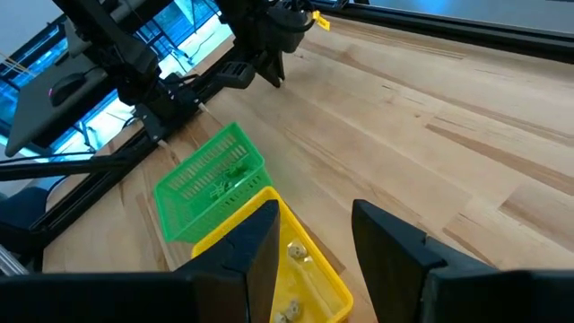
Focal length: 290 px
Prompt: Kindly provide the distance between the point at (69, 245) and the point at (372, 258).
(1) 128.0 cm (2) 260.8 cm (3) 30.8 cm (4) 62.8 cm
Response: 4

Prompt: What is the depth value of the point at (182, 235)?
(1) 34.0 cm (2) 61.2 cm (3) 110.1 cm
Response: 1

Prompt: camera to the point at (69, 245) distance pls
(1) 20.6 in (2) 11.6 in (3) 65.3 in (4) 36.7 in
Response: 1

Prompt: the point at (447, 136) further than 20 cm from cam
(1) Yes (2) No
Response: 1

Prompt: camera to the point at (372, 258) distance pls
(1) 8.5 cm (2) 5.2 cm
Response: 1

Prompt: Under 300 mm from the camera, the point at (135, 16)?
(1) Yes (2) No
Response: 2

